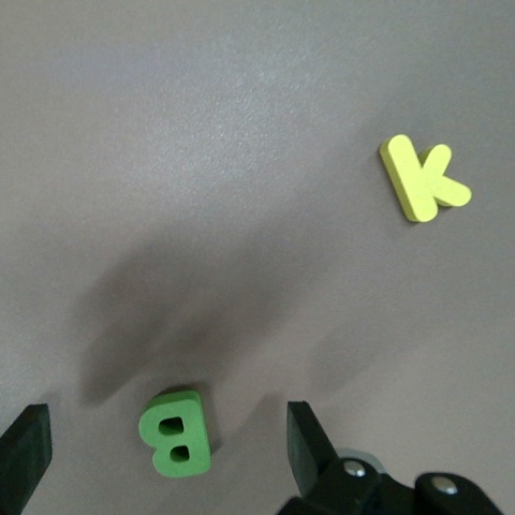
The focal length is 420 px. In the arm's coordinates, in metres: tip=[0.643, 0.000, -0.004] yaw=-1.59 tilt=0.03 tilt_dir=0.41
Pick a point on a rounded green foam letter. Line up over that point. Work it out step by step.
Rounded green foam letter: pixel (171, 423)
Going straight down, the gripper lands at: (169, 410)
Offset right in the picture ≈ 0.001 m
Offset up in the picture ≈ -0.005 m
Picture right, in the arm's axes = (cos(yaw), sin(yaw)) = (cos(-1.59), sin(-1.59)) = (-0.019, -1.000)
Picture up, in the arm's axes = (-sin(yaw), cos(yaw)) = (1.000, -0.019)
Move = offset right × picture right + offset up × picture up = 0.001 × (-0.019, -1.000) + (-0.005) × (1.000, -0.019) = (-0.005, -0.001) m
New position = tip + move = (0.643, 0.000) + (-0.005, -0.001) = (0.638, -0.001) m
Length of the move = √((-0.005)² + (-0.001)²) = 0.005 m
Lined up before the move (within 0.02 m)? 0.005 < 0.02, so yes
